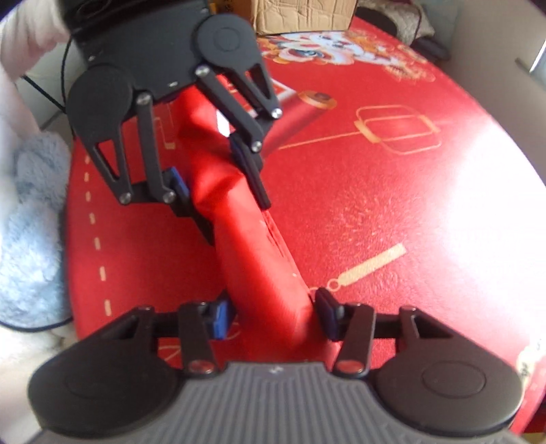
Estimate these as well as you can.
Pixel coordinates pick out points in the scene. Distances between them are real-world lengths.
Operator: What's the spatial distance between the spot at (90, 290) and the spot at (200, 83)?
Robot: 179 mm
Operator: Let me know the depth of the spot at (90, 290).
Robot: 163 mm
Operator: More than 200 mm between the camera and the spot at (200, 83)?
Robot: no
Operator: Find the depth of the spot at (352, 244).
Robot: 200 mm
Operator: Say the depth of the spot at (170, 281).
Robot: 174 mm
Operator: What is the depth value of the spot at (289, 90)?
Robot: 299 mm
